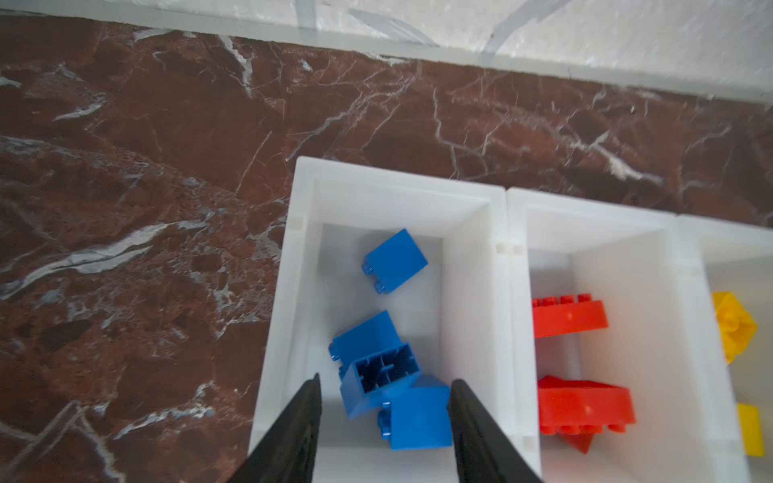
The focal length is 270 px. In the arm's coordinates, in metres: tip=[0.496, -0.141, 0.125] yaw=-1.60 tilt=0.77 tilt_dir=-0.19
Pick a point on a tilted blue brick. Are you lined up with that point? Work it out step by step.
Tilted blue brick: pixel (377, 391)
Spot straight below the gripper: (363, 368)
Offset right in the image ≈ 0.006 m
Offset up in the image ≈ -0.010 m
Image right, in the arm's axes = (cos(yaw), sin(yaw)) = (cos(-1.60), sin(-1.60)) = (-0.029, -1.000)
Image up, in the arm's axes = (-sin(yaw), cos(yaw)) = (1.000, -0.029)
Move = offset right × image right + offset up × image up = 0.006 × (-0.029, -1.000) + (-0.010) × (1.000, -0.029) = (-0.010, -0.006) m
Goal = tip + move = (0.496, -0.141) + (-0.010, -0.006) = (0.486, -0.147) m
Length of the move = √((-0.010)² + (-0.006)²) = 0.012 m
Lined up (within 0.02 m)? 0.012 < 0.02, so yes
